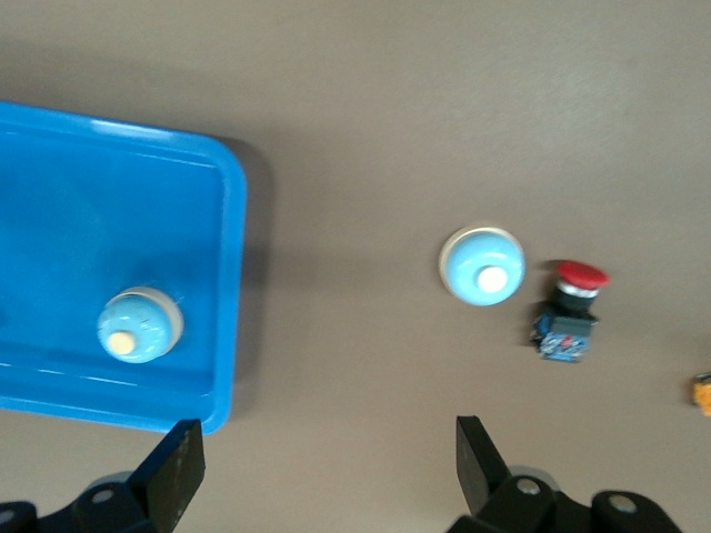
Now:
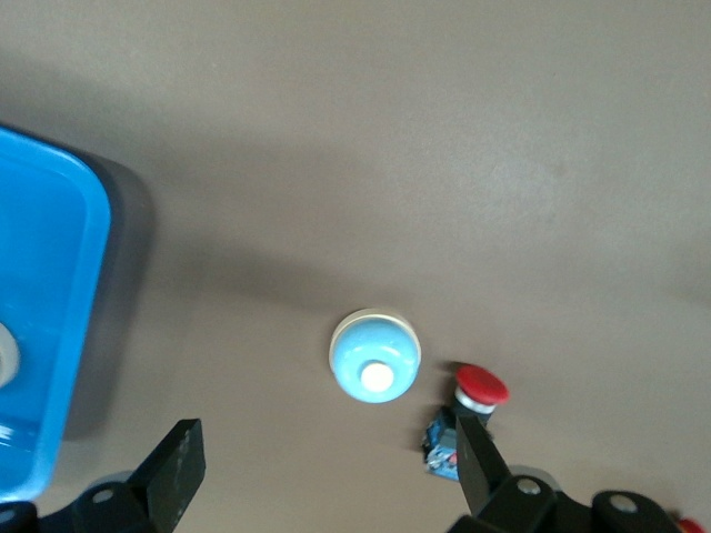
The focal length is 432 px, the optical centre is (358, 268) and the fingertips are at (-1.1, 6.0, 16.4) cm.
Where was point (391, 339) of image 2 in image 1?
[498, 246]
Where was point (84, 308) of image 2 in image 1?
[235, 266]
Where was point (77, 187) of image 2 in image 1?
[216, 162]
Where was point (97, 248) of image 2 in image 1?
[240, 211]
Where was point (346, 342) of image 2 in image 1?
[457, 256]
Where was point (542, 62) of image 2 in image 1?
out of view
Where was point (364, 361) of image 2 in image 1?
[477, 269]
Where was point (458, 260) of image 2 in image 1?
[544, 167]
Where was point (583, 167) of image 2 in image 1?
[654, 55]
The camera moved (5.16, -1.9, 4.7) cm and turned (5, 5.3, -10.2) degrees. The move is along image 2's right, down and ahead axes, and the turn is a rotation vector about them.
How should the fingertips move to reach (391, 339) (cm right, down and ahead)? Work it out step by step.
In image 1: (498, 246)
Lens distortion: small
Corrected for the turn = (498, 246) rotated by (-5, -5.3, 10.2) degrees = (454, 305)
Disparity in x = 454 - 391 = 63 px
Pixels from centre = 454 - 358 = 96 px
Depth = (focal length × move right - pixels from centre × move ahead) / disparity = (432 × 5.16 - 96 × 4.7) / 63 = (2229.12 - 451.2) / 63 = 1777.92 / 63 = 28.2 cm
Right of the camera = (x - centre x) × depth / focal length = (391 - 358) × 28.2 / 432 = 2.2 cm
Down from the camera = (y - centre y) × depth / focal length = (339 - 268) × 28.2 / 432 = 4.6 cm
From the fingertips = (right, down, depth) - fingertips = (2.2, 4.6, 28.2) - (-1.1, 6.0, 16.4) = (3.3, -1.4, 11.8) cm
Is that point where the fingertips would close? no
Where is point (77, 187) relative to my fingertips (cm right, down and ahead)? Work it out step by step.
In image 1: (216, 162)
Lens distortion: small
Corrected for the turn = (216, 162) rotated by (-5, -5.3, 10.2) degrees = (192, 171)
Disparity in x = 192 - 77 = 115 px
Pixels from centre = 192 - 358 = -166 px
Depth = (focal length × move right - pixels from centre × move ahead) / disparity = (432 × 5.16 - (-166) × 4.7) / 115 = (2229.12 - (-780.2)) / 115 = 3009.32 / 115 = 26.2 cm
Right of the camera ≈ -17.3 cm
Down from the camera ≈ -5.0 cm
From the fingertips = (right, down, depth) - fingertips = (-17.3, -5.0, 26.2) - (-1.1, 6.0, 16.4) = (-16.2, -11.0, 9.8) cm
Is that point where the fingertips would close? no
